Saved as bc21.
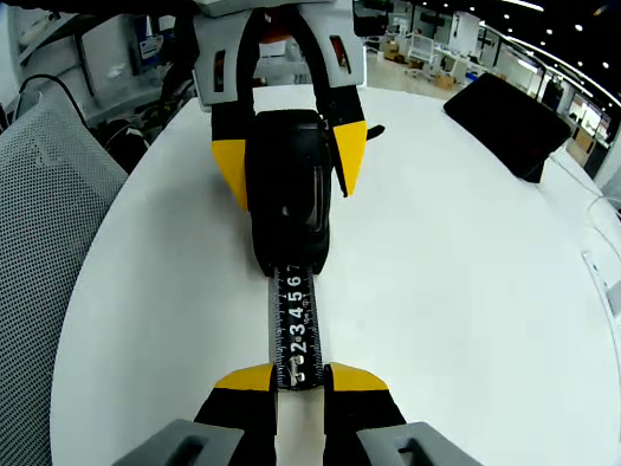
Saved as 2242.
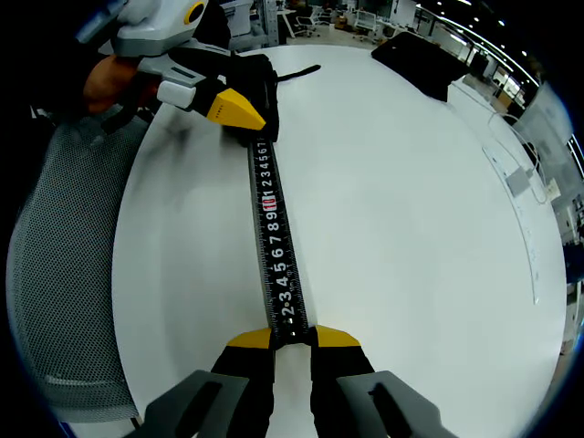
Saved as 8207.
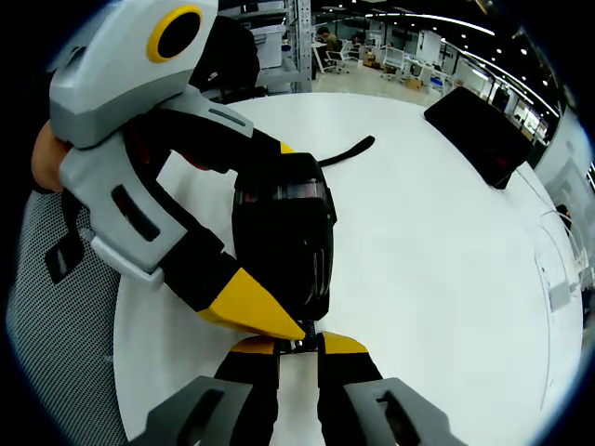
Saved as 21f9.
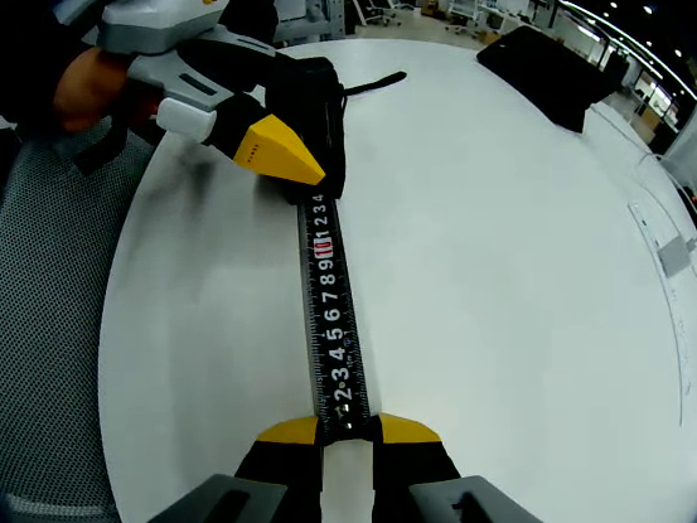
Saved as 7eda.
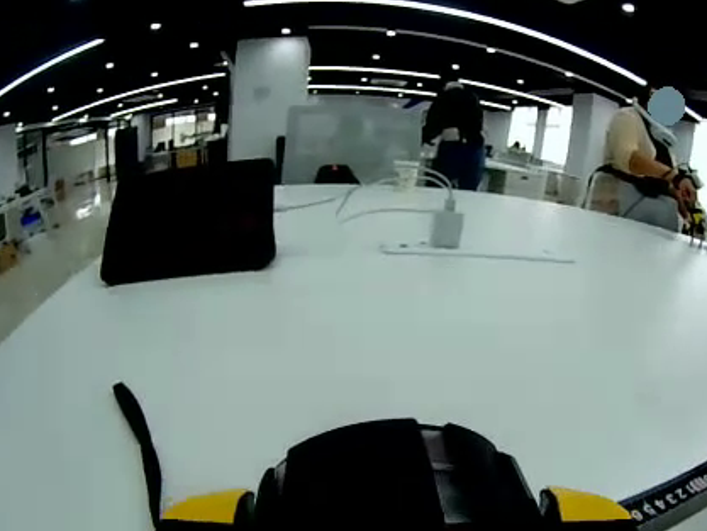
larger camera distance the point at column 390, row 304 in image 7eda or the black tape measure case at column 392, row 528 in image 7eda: the point at column 390, row 304 in image 7eda
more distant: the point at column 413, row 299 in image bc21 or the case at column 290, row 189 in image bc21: the point at column 413, row 299 in image bc21
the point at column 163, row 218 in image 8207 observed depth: 0.061 metres
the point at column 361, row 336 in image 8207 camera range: 0.123 metres
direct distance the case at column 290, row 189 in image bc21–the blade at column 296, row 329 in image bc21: 0.073 metres
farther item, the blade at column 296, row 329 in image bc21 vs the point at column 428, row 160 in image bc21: the point at column 428, row 160 in image bc21
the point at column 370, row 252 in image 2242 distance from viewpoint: 0.141 metres
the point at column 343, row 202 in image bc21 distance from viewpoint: 0.216 metres
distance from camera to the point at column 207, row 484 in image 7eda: 0.148 metres
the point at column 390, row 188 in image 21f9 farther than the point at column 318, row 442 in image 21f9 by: 0.104 metres
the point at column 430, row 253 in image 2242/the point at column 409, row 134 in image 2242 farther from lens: the point at column 409, row 134 in image 2242
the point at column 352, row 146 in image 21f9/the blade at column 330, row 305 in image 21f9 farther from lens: the point at column 352, row 146 in image 21f9
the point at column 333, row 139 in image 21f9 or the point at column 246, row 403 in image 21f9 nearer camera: the point at column 246, row 403 in image 21f9
